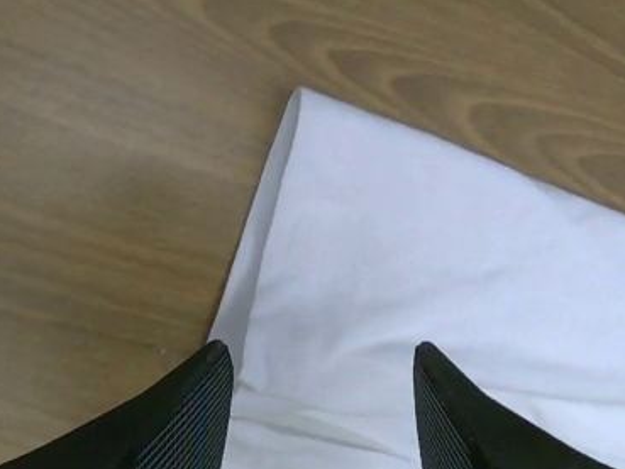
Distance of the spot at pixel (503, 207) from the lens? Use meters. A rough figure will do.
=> 0.27 meters
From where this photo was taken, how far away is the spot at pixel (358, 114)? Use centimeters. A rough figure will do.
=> 25 centimeters
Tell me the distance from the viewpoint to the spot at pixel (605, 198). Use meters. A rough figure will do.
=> 0.29 meters
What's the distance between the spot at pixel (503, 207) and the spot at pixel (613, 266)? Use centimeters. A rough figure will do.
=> 6 centimeters
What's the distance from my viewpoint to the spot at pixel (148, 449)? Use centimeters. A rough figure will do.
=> 9 centimeters
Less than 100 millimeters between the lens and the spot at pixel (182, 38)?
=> no
